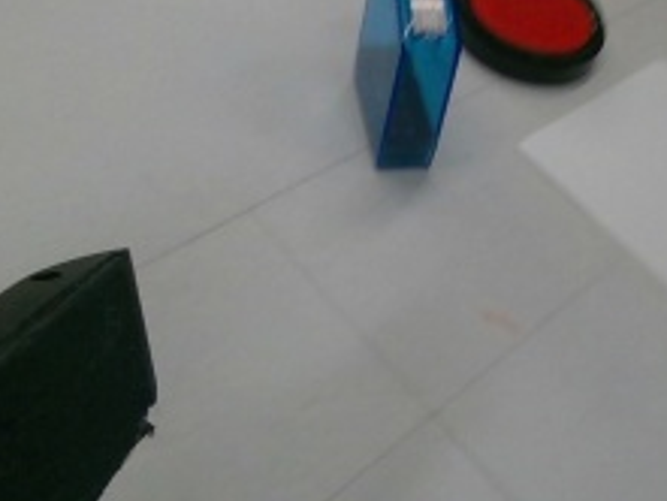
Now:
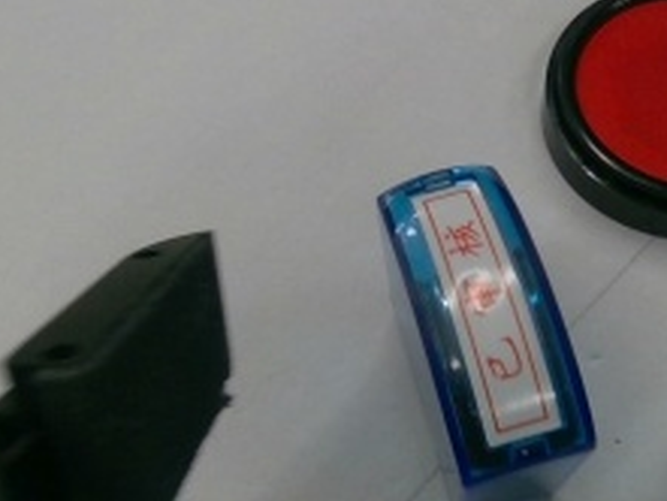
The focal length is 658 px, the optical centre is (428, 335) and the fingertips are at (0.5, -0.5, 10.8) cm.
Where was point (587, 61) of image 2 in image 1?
out of view
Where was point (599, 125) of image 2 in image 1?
[479, 13]
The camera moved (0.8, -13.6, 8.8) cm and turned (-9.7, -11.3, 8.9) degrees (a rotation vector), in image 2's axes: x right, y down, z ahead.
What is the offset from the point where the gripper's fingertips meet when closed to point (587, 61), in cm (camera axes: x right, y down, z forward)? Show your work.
Same point in image 1: out of view, so can't triangulate
Depth ≈ 15.7 cm
Right of the camera = (x - centre x) × depth / focal length = (587 - 428) × 15.7 / 658 = 3.8 cm
Down from the camera = (y - centre y) × depth / focal length = (61 - 335) × 15.7 / 658 = -6.5 cm
Offset = (right, down, depth) - fingertips = (3.8, -6.5, 15.7) - (0.5, -0.5, 10.8) = (3.3, -6.0, 4.9) cm
Is that point where the fingertips would close? no
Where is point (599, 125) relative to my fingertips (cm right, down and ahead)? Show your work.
Same point in image 1: (479, 13)
Lens distortion: small
Corrected for the turn = (479, 13) rotated by (9.7, 11.3, -8.9) degrees = (558, -167)
Parallax in y = -167 - 125 = -292 px
Pixels from centre = -167 - 335 = -502 px
Depth = (focal length × move down - pixels from centre × move ahead) / parallax = (658 × (-13.6) - (-502) × 8.8) / (-292) = (-8948.8 - (-4417.6)) / (-292) = -4531.2 / (-292) = 15.5 cm
Right of the camera = (x - centre x) × depth / focal length = (599 - 428) × 15.5 / 658 = 4.0 cm
Down from the camera = (y - centre y) × depth / focal length = (125 - 335) × 15.5 / 658 = -4.9 cm
Offset = (right, down, depth) - fingertips = (4.0, -4.9, 15.5) - (0.5, -0.5, 10.8) = (3.5, -4.4, 4.7) cm
Is that point where the fingertips would close? no
